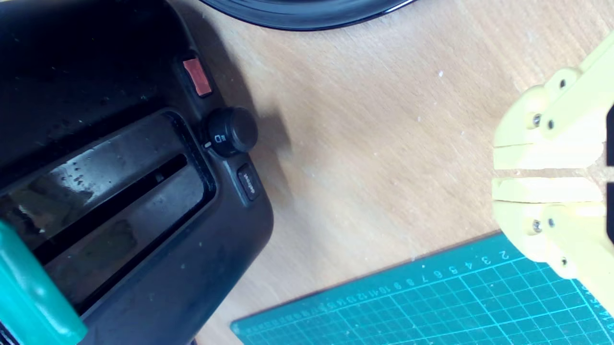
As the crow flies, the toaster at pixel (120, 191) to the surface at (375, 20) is 186 millimetres.
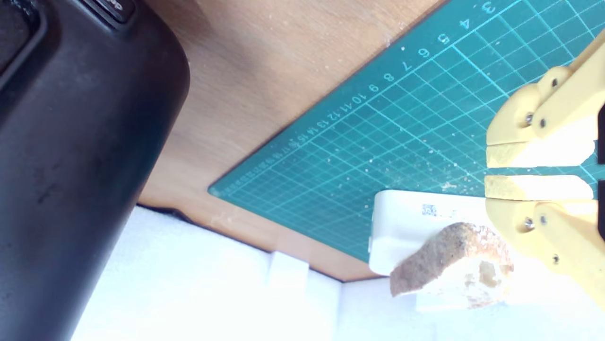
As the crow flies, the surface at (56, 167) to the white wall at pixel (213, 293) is 442 millimetres.
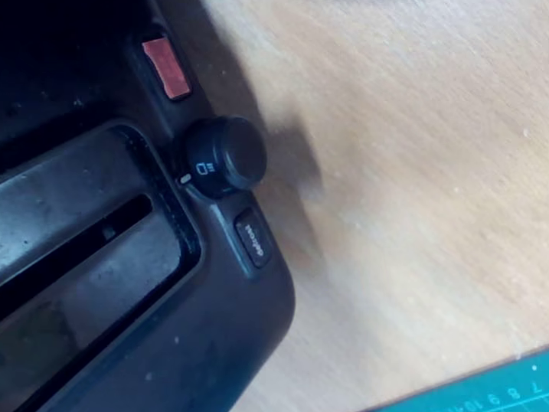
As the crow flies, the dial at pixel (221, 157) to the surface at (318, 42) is 75 millimetres.
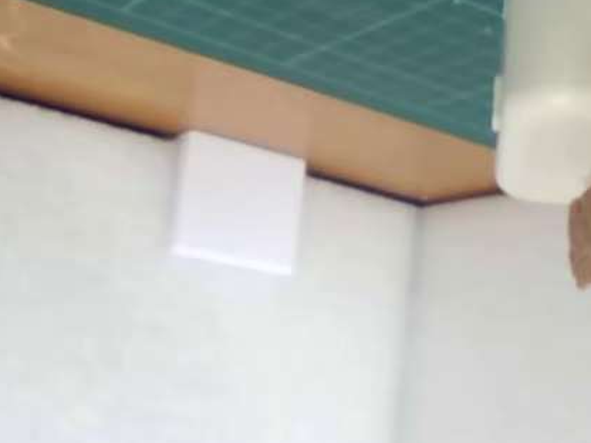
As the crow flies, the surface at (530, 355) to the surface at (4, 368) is 260 millimetres.
